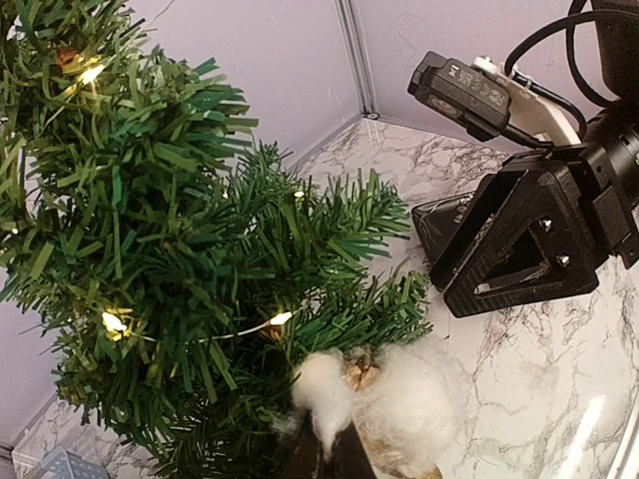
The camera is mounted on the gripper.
Prompt: Which is at a greater distance from the camera, the spot at pixel <269, 91> or the spot at pixel <303, 403>?
Response: the spot at pixel <269, 91>

Prompt: Which is at a greater distance from the camera, the spot at pixel <536, 254> or the spot at pixel <295, 142>?
Response: the spot at pixel <295, 142>

Prompt: Which is at a greater distance from the camera, the spot at pixel <184, 41> or the spot at pixel <353, 407>?
Response: the spot at pixel <184, 41>

